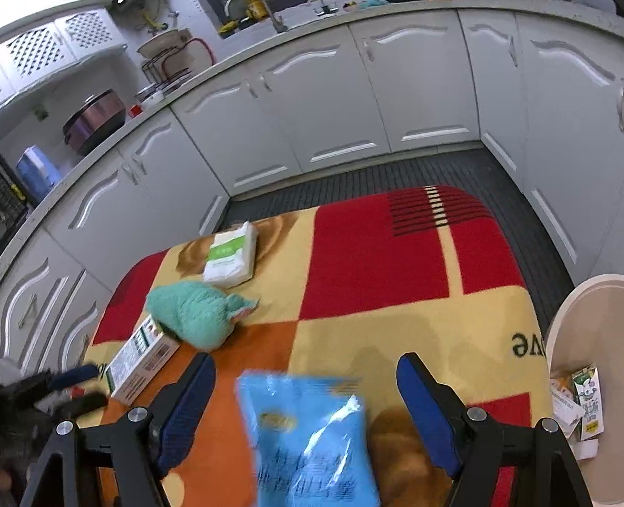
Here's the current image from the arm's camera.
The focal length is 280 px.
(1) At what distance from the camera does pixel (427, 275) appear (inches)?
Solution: 8 inches, roughly.
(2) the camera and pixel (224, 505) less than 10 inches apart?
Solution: yes
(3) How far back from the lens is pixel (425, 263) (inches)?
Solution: Its depth is about 9 inches.
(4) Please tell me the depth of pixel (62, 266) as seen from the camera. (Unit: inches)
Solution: That's 23 inches.
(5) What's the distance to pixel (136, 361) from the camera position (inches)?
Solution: Somewhere near 9 inches.
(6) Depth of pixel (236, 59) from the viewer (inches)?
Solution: The depth is 38 inches.
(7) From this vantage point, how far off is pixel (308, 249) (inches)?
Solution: That's 11 inches.
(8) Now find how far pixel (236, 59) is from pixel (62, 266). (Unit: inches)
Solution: About 41 inches apart.
